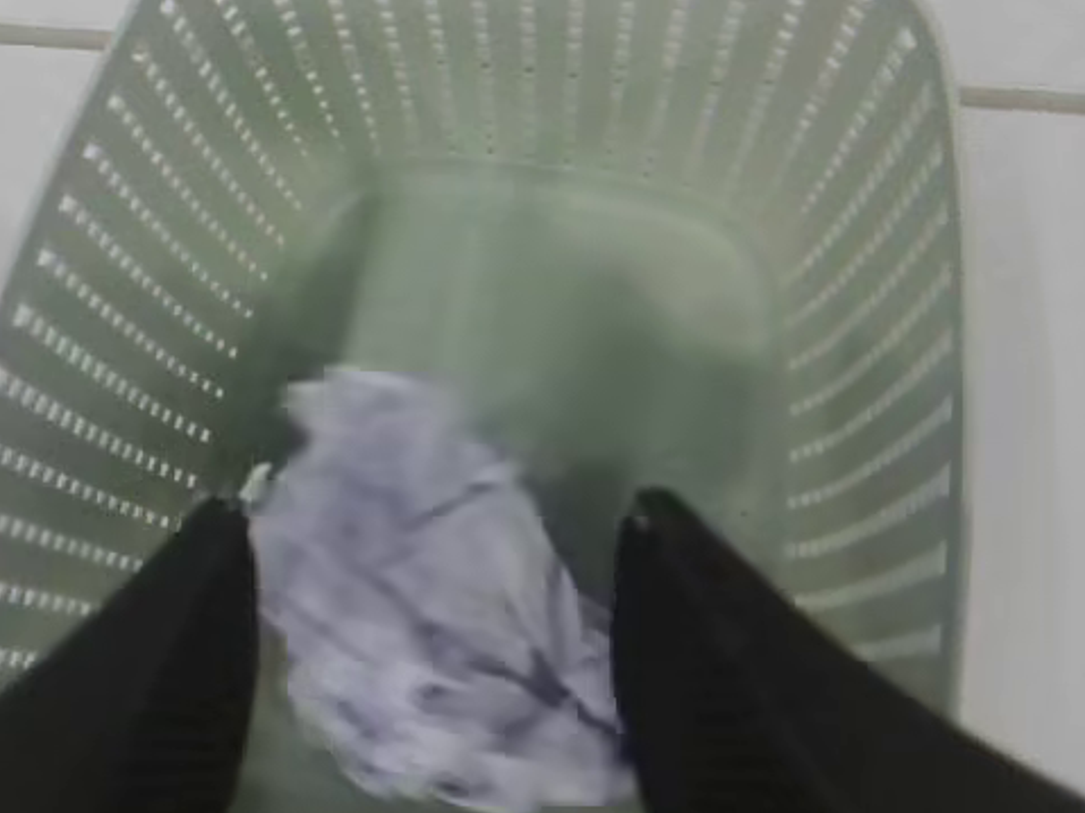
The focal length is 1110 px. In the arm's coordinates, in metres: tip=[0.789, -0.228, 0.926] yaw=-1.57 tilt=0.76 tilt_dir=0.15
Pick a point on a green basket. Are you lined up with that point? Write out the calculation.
Green basket: pixel (637, 200)
Going straight down, the gripper lands at: (501, 595)
Offset right in the picture ~ 0.036 m
Offset up in the picture ~ 0.094 m
Picture right, in the arm's axes = (cos(yaw), sin(yaw)) = (cos(-1.57), sin(-1.57)) = (0.001, -1.000)
Picture up, in the arm's axes = (-sin(yaw), cos(yaw)) = (1.000, 0.001)
Move = offset right * picture right + offset up * picture up = 0.036 * (0.001, -1.000) + 0.094 * (1.000, 0.001) = (0.094, -0.036) m
New position = tip + move = (0.789, -0.228) + (0.094, -0.036) = (0.883, -0.264) m
Distance to move = sqrt(0.094**2 + (-0.036)**2) = 0.101 m
Lined up (within 0.02 m)? 0.101 >= 0.02, so no
